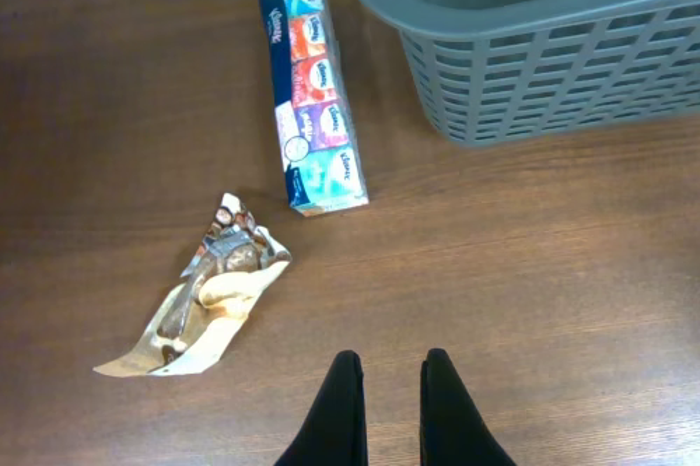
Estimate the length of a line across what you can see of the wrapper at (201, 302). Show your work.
Physical size ≈ 17.6 cm
Edges: (149, 374), (260, 225)
Apparent size = sqrt((260 - 149)^2 + (374 - 225)^2) = 186 px
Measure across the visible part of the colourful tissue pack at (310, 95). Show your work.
Physical size ≈ 7.2 cm
Edges: (275, 102), (343, 89)
Apparent size = sqrt((343 - 275)^2 + (102 - 89)^2) = 69 px
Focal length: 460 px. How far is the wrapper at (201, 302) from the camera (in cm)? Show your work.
Distance = focal length * physical size / apparent size = 460 * 17.6 / 186 = 43.5 cm
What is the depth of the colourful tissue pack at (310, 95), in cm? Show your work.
Distance = focal length * physical size / apparent size = 460 * 7.2 / 69 = 48.0 cm
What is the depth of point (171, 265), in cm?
49.8
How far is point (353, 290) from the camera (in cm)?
47.9
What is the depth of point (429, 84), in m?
0.353
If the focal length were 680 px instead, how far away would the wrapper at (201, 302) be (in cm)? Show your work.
Distance = focal length * physical size / apparent size = 680 * 17.6 / 186 = 64.3 cm
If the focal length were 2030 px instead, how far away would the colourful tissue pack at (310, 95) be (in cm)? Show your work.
Distance = focal length * physical size / apparent size = 2030 * 7.2 / 69 = 211.8 cm
